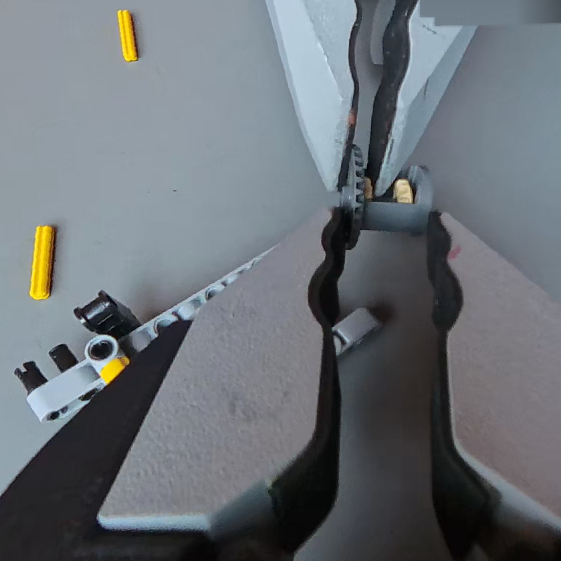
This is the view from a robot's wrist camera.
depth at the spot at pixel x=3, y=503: 75 mm
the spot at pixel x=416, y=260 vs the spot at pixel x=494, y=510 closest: The spot at pixel x=494, y=510
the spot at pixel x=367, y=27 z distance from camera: 218 mm
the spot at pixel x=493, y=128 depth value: 198 mm
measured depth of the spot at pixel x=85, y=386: 150 mm
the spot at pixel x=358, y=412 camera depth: 158 mm
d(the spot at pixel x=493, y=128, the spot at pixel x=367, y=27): 68 mm
